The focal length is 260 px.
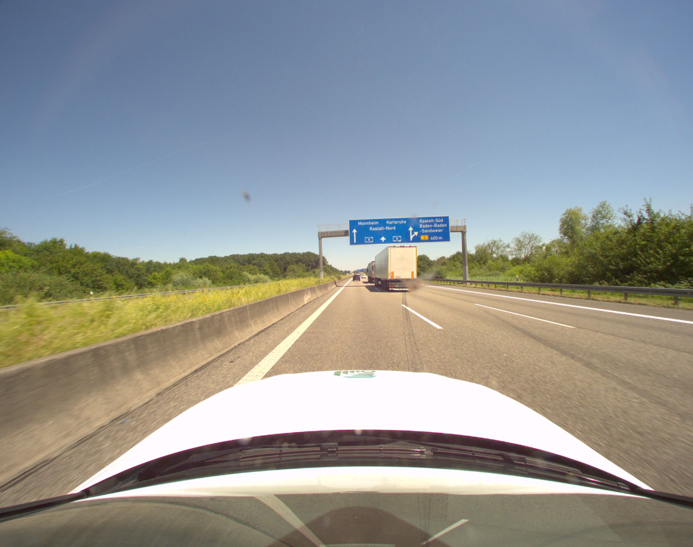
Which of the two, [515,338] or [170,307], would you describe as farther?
[515,338]

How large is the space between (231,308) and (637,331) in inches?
398

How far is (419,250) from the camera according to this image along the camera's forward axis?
21.6 m

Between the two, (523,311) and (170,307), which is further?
(523,311)

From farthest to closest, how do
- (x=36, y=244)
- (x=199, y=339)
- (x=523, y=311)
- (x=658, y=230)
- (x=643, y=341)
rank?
(x=36, y=244)
(x=658, y=230)
(x=523, y=311)
(x=643, y=341)
(x=199, y=339)

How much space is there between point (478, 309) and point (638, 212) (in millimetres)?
14967

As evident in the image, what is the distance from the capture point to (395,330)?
704 cm

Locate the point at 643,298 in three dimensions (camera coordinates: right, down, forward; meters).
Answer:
(14.96, 1.35, 13.29)

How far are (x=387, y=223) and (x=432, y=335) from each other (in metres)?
29.6

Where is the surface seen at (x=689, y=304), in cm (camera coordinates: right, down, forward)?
(1453, 137, 1114)

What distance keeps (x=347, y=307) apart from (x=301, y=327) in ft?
16.5

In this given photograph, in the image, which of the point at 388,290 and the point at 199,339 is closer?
the point at 199,339

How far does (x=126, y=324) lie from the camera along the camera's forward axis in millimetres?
3582

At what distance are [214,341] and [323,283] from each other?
60.2 feet

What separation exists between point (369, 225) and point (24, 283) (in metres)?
33.3

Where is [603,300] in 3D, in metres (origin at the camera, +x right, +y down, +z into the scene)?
(13.14, 1.49, 13.50)

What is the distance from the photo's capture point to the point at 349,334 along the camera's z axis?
6660 mm

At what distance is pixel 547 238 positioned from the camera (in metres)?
55.4

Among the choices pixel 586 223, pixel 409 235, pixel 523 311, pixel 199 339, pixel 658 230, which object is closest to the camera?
pixel 199 339

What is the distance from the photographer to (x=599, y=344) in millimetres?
5518

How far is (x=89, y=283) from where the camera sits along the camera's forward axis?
1524 inches

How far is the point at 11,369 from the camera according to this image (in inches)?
83.8

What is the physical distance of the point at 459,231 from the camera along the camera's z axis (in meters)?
35.5
